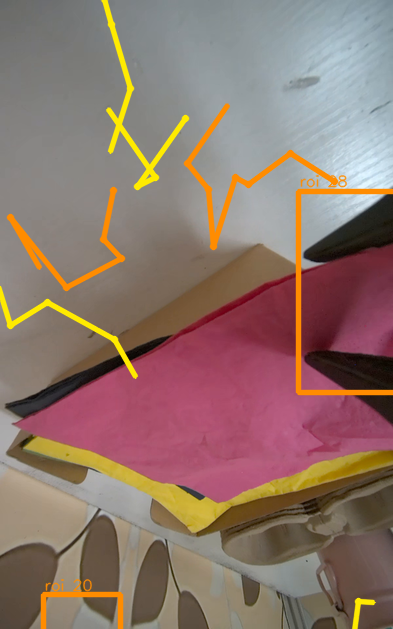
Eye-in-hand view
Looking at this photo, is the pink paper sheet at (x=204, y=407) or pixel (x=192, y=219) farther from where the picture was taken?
pixel (x=192, y=219)
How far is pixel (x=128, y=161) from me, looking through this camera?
12.5 centimetres
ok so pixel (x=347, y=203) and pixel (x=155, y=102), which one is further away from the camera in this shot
pixel (x=347, y=203)
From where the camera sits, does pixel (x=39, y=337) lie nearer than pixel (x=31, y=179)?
no
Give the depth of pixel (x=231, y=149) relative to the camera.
12.5 centimetres
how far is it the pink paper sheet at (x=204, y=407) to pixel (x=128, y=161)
14.2 centimetres
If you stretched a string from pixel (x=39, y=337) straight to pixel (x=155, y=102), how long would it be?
17.3 centimetres
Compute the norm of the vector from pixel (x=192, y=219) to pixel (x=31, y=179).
9.0 centimetres
